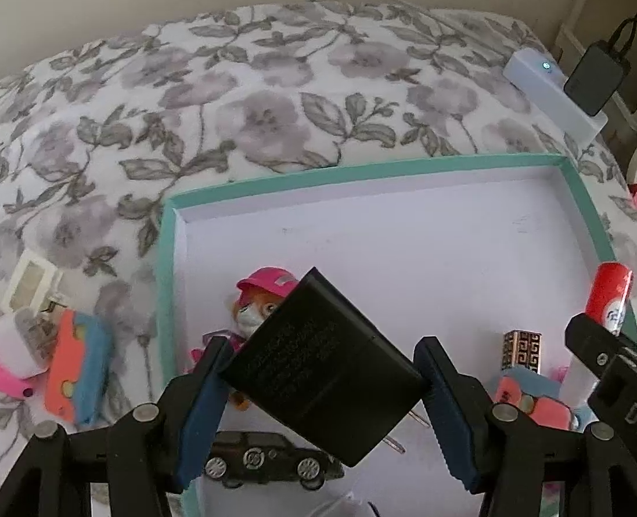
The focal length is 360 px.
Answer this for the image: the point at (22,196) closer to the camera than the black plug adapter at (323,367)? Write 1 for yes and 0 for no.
0
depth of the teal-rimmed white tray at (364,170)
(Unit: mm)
Its depth is about 212 millimetres.
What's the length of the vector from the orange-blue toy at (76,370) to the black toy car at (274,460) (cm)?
Estimated: 12.9 centimetres.
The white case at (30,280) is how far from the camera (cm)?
Roughly 18.6 centimetres from the viewpoint.
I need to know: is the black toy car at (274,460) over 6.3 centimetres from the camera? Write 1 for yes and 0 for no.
1
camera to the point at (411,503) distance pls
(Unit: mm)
Looks like 160 millimetres.
